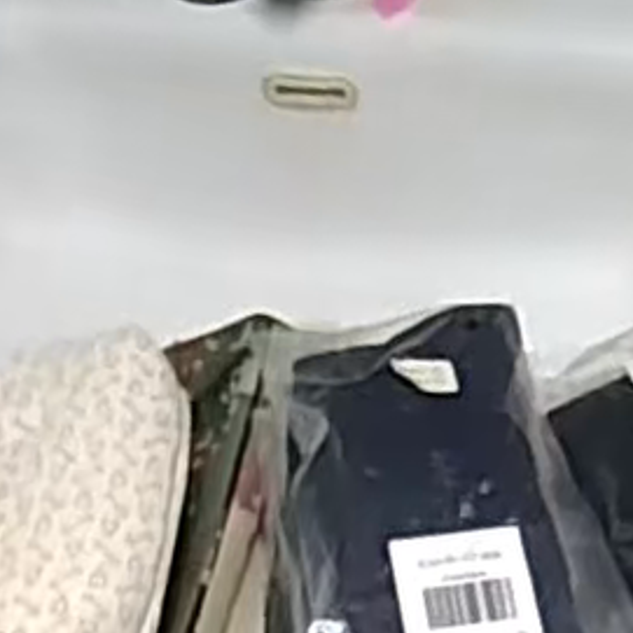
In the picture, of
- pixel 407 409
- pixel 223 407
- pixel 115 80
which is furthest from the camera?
pixel 115 80

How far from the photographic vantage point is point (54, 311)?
3.010 feet

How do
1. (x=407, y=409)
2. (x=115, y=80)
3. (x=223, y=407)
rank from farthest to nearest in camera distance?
(x=115, y=80), (x=223, y=407), (x=407, y=409)

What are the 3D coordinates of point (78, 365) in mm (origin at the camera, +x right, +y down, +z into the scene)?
(-106, 22, 710)

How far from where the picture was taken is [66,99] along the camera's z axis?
36.85 inches

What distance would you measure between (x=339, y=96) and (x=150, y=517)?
0.352 metres

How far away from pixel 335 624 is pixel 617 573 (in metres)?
0.097

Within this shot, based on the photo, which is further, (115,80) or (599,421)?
(115,80)

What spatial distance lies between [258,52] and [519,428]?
1.396 ft

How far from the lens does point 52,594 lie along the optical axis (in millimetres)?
609

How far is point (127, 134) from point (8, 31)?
0.304ft

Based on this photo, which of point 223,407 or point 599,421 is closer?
point 599,421

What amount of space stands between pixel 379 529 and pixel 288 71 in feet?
1.510

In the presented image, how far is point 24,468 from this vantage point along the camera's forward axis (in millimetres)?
670

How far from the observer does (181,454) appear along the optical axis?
2.271ft

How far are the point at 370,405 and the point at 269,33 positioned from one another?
1.378ft

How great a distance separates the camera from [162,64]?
0.936 m

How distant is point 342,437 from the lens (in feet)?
1.805

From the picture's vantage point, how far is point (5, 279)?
0.922 m

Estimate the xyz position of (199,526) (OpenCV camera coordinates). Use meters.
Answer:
(-0.049, 0.090, 0.670)

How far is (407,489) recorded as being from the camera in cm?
53.7

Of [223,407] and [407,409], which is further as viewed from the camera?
[223,407]

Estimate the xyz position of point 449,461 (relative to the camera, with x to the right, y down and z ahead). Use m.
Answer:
(0.048, 0.052, 0.551)
